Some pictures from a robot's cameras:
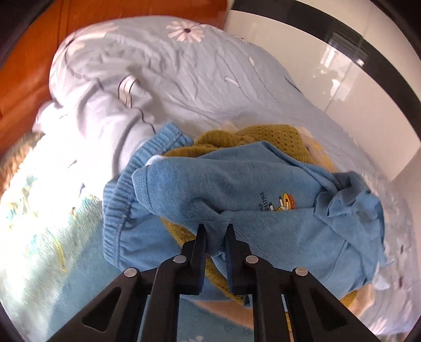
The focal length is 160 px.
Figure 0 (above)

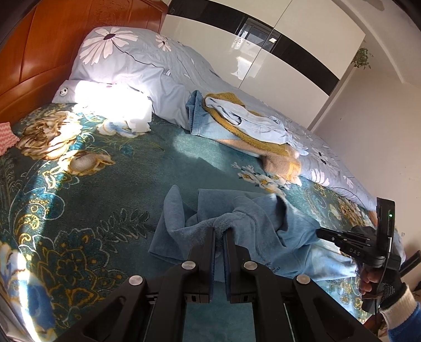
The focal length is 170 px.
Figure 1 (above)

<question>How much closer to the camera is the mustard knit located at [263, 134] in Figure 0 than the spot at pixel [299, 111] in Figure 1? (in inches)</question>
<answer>62.7 inches</answer>
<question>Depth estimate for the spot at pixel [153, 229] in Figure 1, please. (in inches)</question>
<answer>10.1 inches</answer>
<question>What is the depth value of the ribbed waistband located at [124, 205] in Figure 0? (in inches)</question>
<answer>5.5 inches</answer>
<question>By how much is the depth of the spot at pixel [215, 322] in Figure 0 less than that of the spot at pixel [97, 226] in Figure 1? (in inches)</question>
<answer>2.3 inches</answer>
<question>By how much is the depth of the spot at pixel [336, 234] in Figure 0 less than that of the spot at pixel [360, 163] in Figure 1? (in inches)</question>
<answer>69.7 inches</answer>
